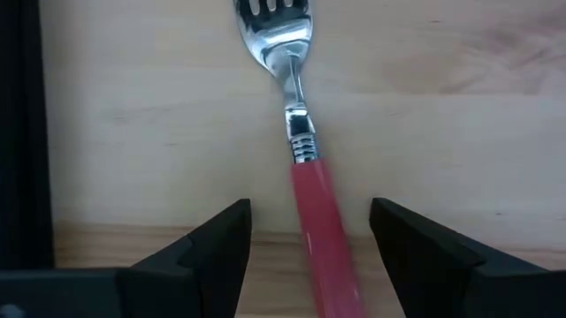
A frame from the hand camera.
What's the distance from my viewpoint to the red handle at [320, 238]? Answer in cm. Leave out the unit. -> 10.4
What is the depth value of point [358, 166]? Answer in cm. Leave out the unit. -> 10.7
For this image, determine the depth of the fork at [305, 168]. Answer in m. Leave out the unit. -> 0.104
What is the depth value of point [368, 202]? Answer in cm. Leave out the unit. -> 10.8
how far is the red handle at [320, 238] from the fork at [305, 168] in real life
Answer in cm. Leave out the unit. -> 2.6
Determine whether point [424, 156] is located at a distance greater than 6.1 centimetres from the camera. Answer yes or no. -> Yes
